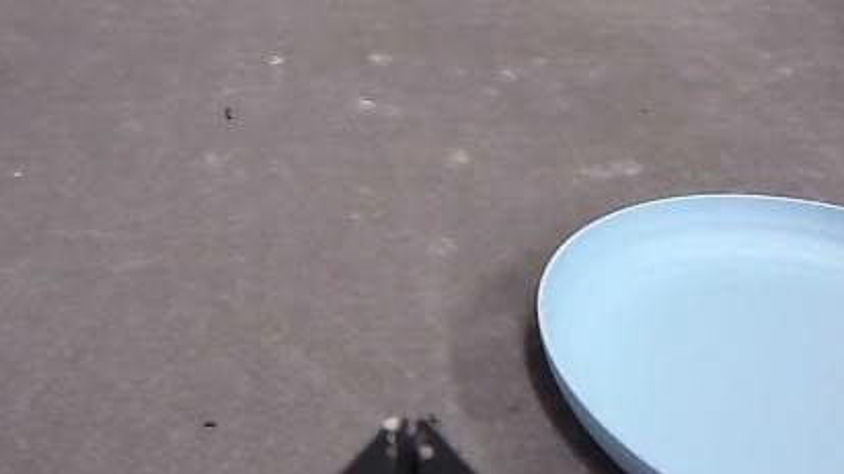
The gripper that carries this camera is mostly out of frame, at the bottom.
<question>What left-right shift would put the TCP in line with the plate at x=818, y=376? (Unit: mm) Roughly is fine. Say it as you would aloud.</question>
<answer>One hundred forty-six millimetres right.</answer>
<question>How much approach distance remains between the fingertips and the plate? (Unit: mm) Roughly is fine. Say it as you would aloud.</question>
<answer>One hundred eighty-three millimetres.</answer>
